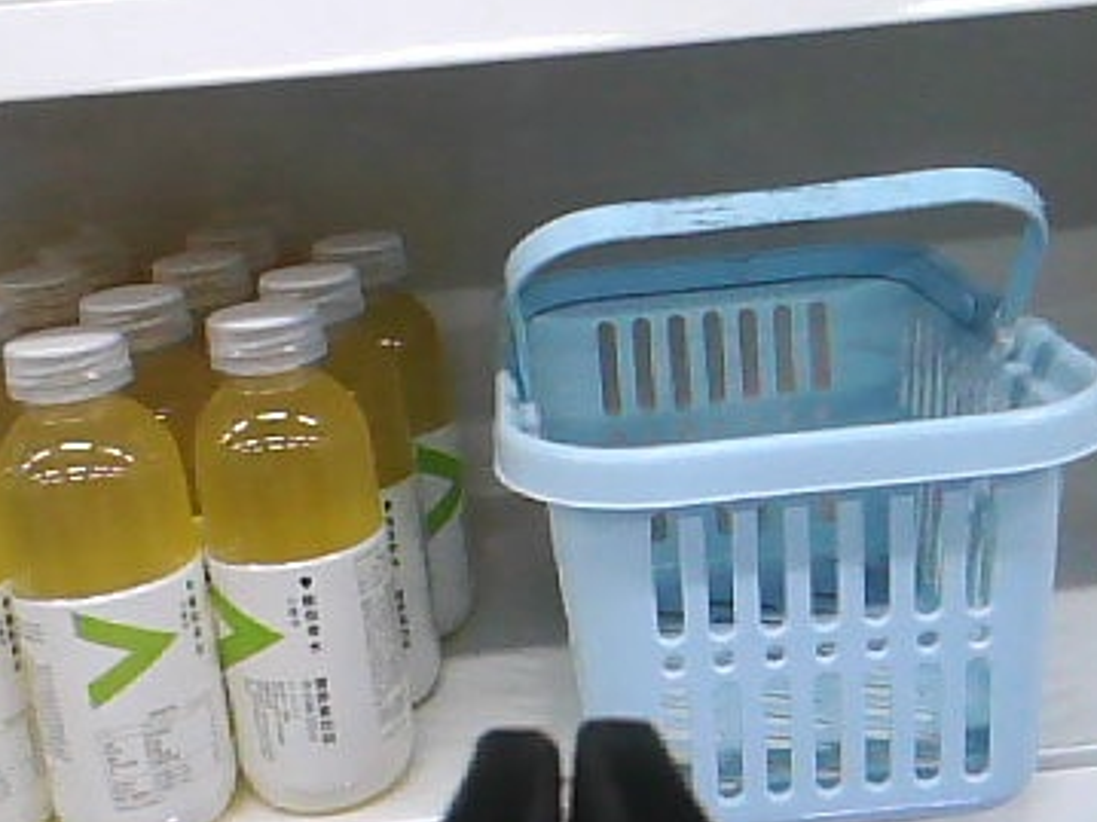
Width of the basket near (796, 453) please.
Approximately 15.8 cm.
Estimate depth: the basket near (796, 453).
Approximately 44.5 cm.
